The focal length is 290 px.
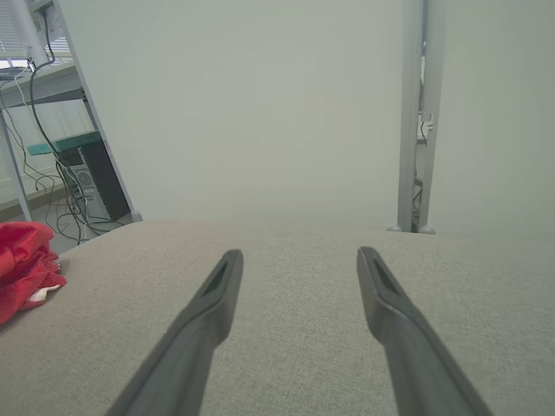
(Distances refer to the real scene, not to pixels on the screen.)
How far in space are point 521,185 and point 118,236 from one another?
799mm

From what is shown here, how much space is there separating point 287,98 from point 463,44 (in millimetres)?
366

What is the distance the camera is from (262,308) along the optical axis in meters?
0.282

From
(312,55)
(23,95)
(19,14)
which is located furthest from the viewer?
(23,95)

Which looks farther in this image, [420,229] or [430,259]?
[420,229]

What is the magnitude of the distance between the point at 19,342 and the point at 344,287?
35.4 centimetres

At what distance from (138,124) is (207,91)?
0.293 m

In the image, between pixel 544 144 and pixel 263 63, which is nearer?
pixel 544 144

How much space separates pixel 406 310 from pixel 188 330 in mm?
56

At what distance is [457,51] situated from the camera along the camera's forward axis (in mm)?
519

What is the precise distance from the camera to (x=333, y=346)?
224 mm

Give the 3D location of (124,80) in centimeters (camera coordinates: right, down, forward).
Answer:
(-45.0, -37.3, 88.9)

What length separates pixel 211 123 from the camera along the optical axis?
0.811 metres

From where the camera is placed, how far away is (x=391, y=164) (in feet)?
2.102

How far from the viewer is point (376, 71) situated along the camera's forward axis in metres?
0.589

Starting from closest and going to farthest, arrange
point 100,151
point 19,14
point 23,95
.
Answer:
point 19,14 < point 23,95 < point 100,151

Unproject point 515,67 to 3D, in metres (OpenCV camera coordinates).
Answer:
(0.421, -0.250, 0.485)

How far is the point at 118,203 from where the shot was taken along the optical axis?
5.724 feet

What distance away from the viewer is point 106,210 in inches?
64.29

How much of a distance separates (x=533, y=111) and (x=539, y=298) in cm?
42.4

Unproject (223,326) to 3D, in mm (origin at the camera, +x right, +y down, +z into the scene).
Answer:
(-15, 34, 80)

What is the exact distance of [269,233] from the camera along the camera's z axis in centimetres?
46.4

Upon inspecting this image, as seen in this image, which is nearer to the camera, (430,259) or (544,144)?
(430,259)
